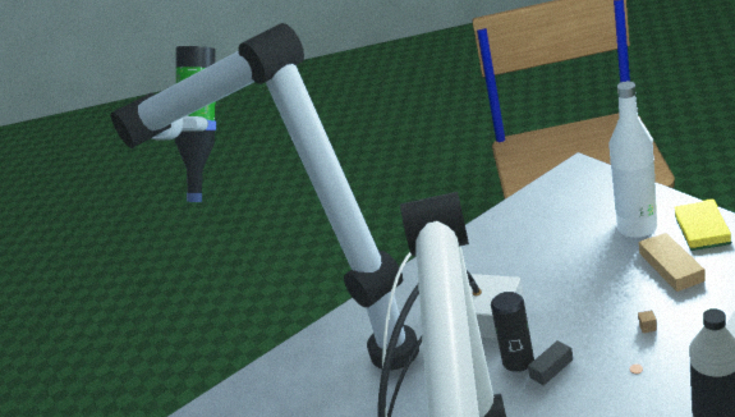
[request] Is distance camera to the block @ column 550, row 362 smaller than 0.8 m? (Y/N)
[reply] N.
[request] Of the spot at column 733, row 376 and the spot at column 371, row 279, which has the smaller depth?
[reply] The spot at column 733, row 376.
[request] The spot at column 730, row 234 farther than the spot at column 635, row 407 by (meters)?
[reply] 0.24 m.
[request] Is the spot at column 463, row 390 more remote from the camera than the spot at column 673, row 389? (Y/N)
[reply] N.
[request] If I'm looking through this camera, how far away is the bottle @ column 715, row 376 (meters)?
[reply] 1.18 m.
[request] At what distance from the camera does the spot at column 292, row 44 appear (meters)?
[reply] 1.30 m.
